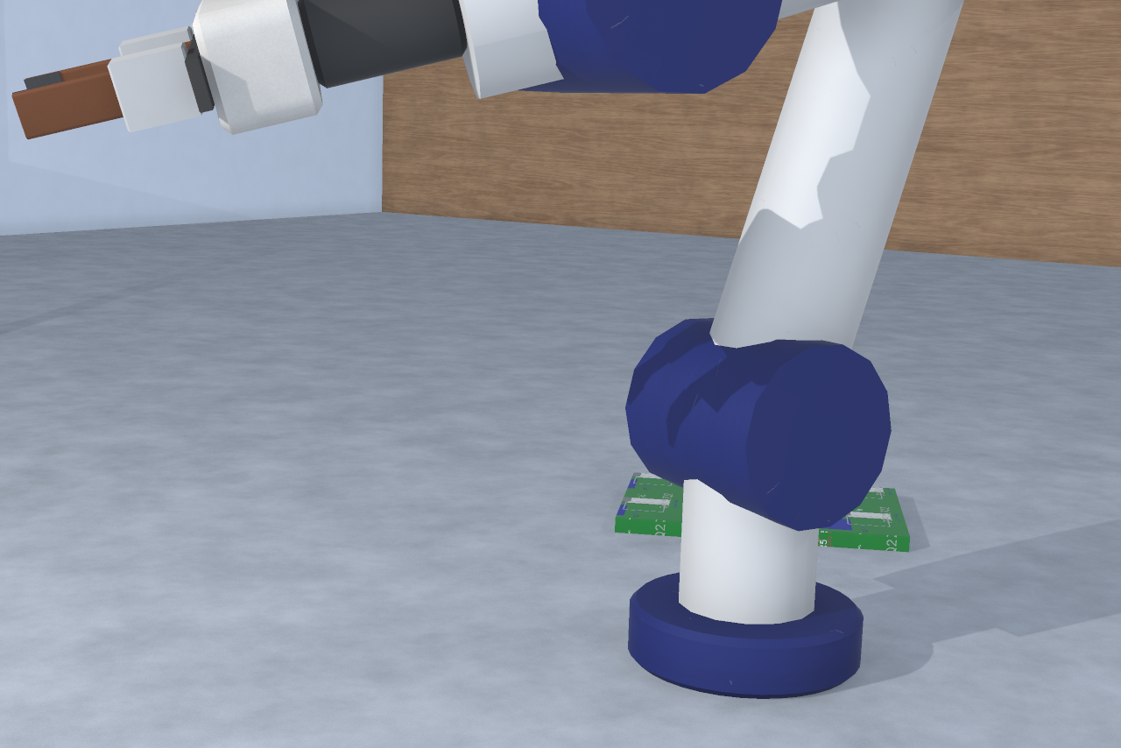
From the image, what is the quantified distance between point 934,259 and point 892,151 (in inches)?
112.56

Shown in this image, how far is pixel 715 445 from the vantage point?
83.4 centimetres

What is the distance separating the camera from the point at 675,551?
1129 mm

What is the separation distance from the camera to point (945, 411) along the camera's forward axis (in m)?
1.71

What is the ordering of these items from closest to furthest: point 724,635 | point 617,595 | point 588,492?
point 724,635
point 617,595
point 588,492

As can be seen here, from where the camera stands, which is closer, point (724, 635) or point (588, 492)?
point (724, 635)

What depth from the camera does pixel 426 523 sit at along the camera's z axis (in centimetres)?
118.5

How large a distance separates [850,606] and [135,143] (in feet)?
10.77

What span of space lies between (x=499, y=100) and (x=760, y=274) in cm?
366.5

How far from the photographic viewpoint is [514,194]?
4.45 metres

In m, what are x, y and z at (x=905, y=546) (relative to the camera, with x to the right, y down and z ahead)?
(0.263, 0.131, 1.144)

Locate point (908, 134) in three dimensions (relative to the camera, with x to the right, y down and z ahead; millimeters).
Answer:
(199, -137, 862)

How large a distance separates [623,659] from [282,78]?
1.420 ft

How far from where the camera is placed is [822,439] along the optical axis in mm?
839

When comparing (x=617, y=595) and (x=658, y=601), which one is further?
(x=617, y=595)

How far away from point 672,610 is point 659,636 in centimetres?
2.7

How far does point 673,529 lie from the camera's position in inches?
45.98

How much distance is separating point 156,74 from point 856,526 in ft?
2.35

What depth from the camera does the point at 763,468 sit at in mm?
820

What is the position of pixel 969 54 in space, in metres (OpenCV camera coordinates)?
(1.002, -0.781, 3.685)

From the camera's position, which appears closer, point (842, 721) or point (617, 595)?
point (842, 721)

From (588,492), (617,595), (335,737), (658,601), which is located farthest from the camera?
(588,492)

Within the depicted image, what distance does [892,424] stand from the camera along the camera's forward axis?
5.343 ft
